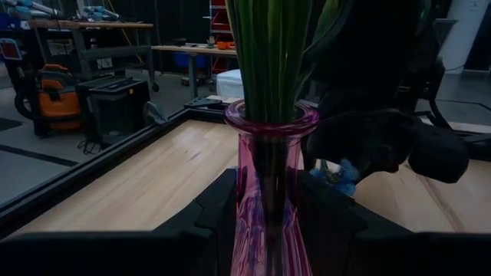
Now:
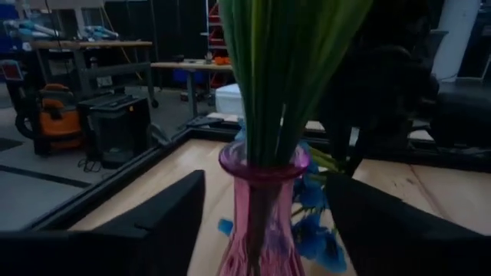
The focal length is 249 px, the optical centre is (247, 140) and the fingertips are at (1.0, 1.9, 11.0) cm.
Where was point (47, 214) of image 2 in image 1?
[39, 186]
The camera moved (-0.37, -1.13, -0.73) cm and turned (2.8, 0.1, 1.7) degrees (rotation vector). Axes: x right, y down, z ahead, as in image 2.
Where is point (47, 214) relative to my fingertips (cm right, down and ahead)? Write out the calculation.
Same point in image 1: (39, 186)
Lens distortion: small
With the camera's turn undone = (39, 186) rotated by (-2.8, -0.1, -1.7) degrees = (38, 205)
Parallax in x = 38 - 47 = -9 px, too small to triangulate
Estimated depth ≈ 25.6 cm
Right of the camera ≈ -20.8 cm
Down from the camera ≈ 7.7 cm
Offset = (right, down, depth) - fingertips = (-20.8, 7.7, 25.6) - (1.0, 1.9, 11.0) = (-21.8, 5.8, 14.6) cm
Is that point where the fingertips would close? no
